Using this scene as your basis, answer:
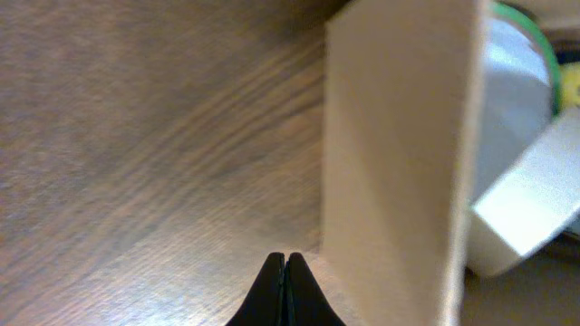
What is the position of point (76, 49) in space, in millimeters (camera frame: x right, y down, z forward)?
(-101, -54, 137)

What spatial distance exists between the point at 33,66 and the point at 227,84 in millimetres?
88

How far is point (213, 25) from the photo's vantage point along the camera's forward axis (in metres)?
0.146

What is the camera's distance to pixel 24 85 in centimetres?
13.5

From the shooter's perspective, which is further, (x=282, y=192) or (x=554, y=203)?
(x=282, y=192)

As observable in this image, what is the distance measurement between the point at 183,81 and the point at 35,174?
0.085 metres

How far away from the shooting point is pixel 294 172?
0.548ft

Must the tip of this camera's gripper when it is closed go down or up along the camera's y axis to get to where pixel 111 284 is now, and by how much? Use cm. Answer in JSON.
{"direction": "down", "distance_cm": 3.3}

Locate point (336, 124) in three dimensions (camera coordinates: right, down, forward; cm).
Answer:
(2.3, -2.0, 15.1)

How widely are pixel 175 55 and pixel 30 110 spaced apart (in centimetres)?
7.2

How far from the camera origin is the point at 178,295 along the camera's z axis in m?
0.167

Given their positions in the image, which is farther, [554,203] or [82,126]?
[82,126]

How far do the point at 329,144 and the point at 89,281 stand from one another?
149mm

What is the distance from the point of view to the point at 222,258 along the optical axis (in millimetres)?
168

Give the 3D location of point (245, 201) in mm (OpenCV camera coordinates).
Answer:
(-26, 21, 165)

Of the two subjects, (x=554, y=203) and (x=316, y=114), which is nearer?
(x=554, y=203)

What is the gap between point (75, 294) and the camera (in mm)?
156

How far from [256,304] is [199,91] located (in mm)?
117

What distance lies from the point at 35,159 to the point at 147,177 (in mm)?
51

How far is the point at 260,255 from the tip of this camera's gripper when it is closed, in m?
0.081

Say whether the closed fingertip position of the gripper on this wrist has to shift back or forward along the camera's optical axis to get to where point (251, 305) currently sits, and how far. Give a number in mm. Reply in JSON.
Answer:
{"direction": "back", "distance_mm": 34}

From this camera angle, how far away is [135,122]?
14.7 cm

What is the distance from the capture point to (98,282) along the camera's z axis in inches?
6.20

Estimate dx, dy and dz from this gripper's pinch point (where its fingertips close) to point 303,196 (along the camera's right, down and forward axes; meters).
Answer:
(0.008, -0.015, 0.075)

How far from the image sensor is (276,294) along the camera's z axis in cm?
6.6
